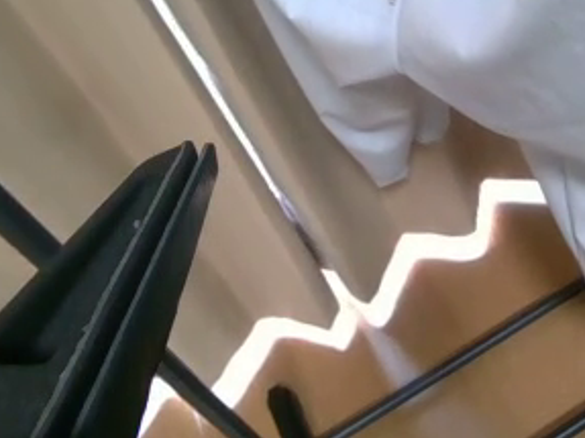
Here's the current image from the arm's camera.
the depth at the spot at pixel (x=475, y=27), in cm? Tell me briefly.
Answer: Approximately 36.9cm.
Verify: the spot at pixel (x=198, y=123) has smaller depth from the camera than the spot at pixel (x=398, y=394).
Answer: Yes.
Which is farther away in this picture, the spot at pixel (x=382, y=269) or the spot at pixel (x=535, y=15)? Tell me briefly.
Answer: The spot at pixel (x=382, y=269) is further.
